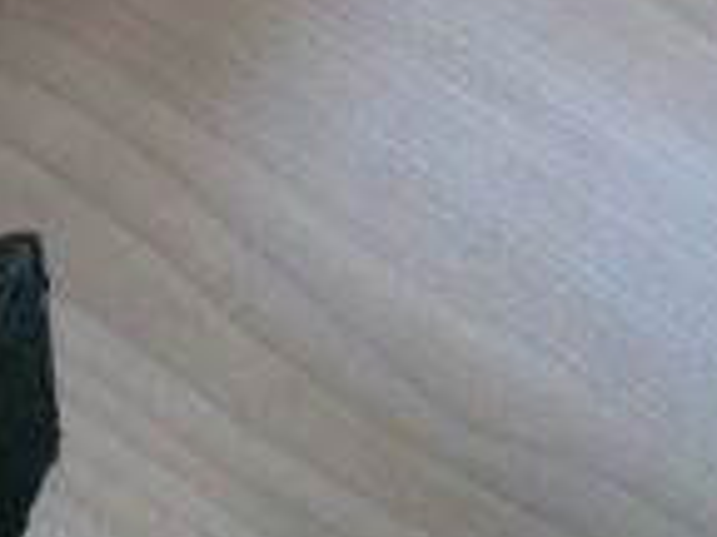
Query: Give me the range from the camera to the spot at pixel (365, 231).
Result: 20.2 centimeters
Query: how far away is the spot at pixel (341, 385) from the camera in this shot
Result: 19.3 centimeters
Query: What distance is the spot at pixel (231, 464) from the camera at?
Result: 19.0 centimeters
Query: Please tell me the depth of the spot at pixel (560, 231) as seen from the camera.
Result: 20.0 centimeters
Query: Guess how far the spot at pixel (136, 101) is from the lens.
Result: 21.3 centimeters
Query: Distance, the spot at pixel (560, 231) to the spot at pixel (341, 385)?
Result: 4.9 centimeters
